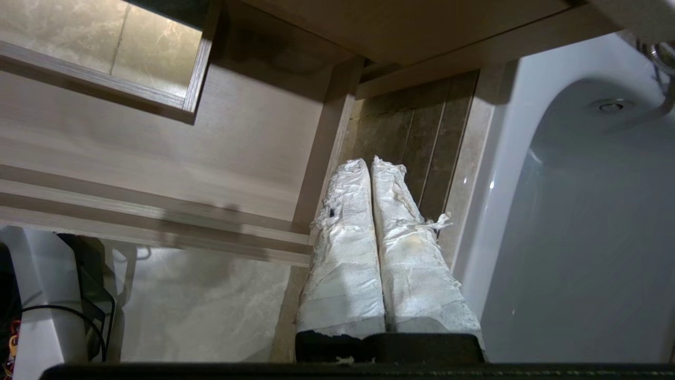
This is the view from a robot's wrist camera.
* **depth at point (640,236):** 31 in
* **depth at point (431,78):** 23 in
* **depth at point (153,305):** 34 in
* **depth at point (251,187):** 27 in
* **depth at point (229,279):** 37 in
